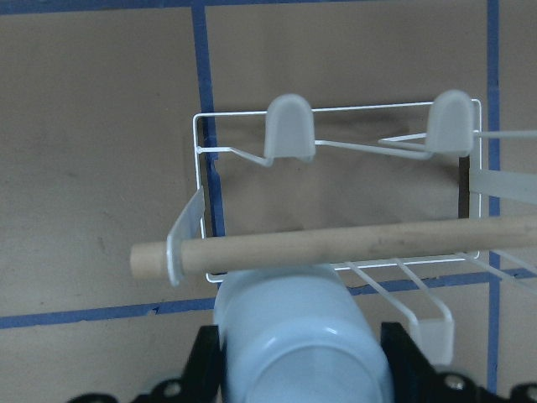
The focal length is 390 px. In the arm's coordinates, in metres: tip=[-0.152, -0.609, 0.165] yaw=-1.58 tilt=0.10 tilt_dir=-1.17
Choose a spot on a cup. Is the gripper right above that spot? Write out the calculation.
Cup: at (294, 337)
Where the gripper would land: (298, 342)
Gap right in the picture: about -0.006 m
Gap up in the picture: about 0.014 m
Picture right, in the arm's axes = (cos(yaw), sin(yaw)) = (cos(-1.58), sin(-1.58)) = (-0.009, -1.000)
Picture up, in the arm's axes = (-sin(yaw), cos(yaw)) = (1.000, -0.009)
Move = gap right * picture right + gap up * picture up = -0.006 * (-0.009, -1.000) + 0.014 * (1.000, -0.009) = (0.014, 0.006) m
Goal = tip + move = (-0.152, -0.609) + (0.014, 0.006) = (-0.138, -0.603) m
Distance to move = sqrt(0.014^2 + 0.006^2) = 0.015 m
Lined up (within 0.02 m)? 0.015 < 0.02, so yes
